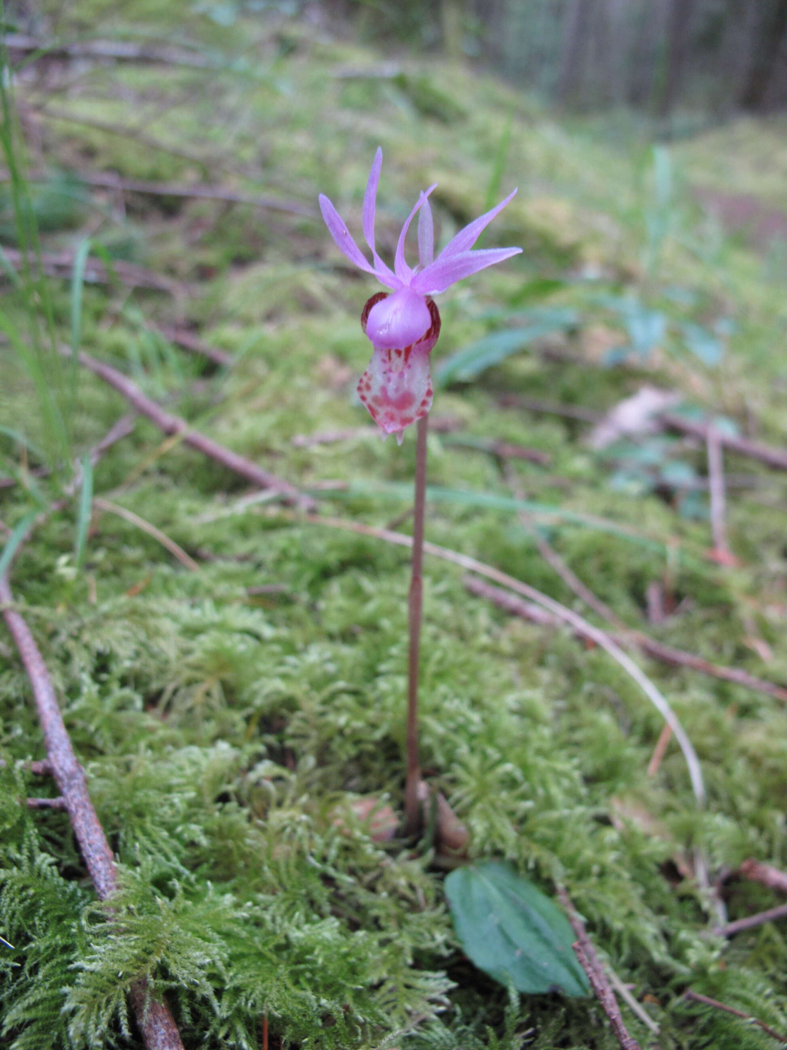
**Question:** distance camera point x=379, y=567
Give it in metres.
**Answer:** 0.209 m.

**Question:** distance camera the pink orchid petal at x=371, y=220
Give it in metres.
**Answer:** 0.114 m.

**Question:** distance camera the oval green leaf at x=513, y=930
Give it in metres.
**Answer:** 0.135 m.

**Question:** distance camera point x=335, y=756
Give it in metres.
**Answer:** 0.162 m.

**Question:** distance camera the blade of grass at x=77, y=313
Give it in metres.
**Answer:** 0.191 m.

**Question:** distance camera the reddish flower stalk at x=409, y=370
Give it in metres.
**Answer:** 0.119 m.

